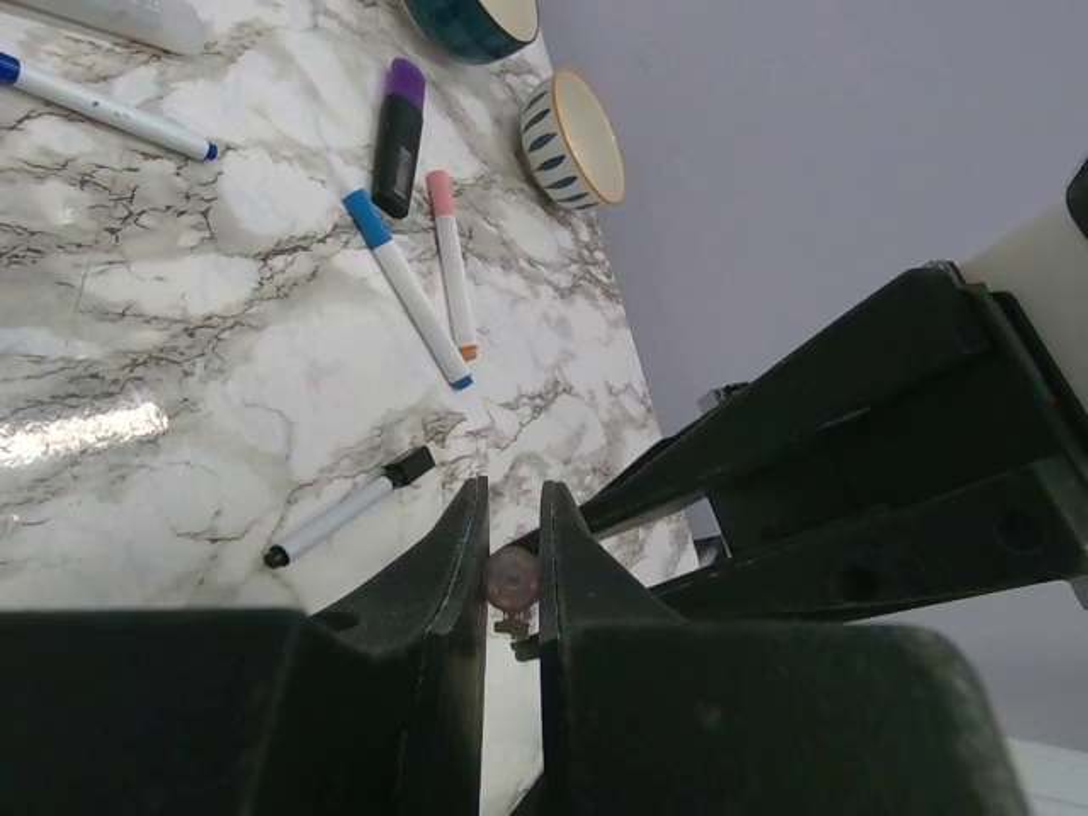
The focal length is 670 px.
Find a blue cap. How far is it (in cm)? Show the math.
Pixel: (376, 233)
Opposite edges: (352, 192), (382, 244)
Size in the image = √((382 - 352)² + (244 - 192)²) = 60 px
Actual size ≈ 3.0 cm
Distance from the camera = focal length · actual size / size in the image = 670 · 3.0 / 60 = 33.5 cm
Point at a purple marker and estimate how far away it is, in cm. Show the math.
Pixel: (405, 85)
Opposite edges: (377, 135), (419, 140)
Size in the image = √((419 - 377)² + (140 - 135)²) = 42 px
Actual size ≈ 2.5 cm
Distance from the camera = focal length · actual size / size in the image = 670 · 2.5 / 42 = 39.9 cm
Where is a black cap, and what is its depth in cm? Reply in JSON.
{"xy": [402, 471], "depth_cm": 32.8}
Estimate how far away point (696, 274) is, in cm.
66.0
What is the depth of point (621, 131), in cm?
67.2
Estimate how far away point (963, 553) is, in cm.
13.0
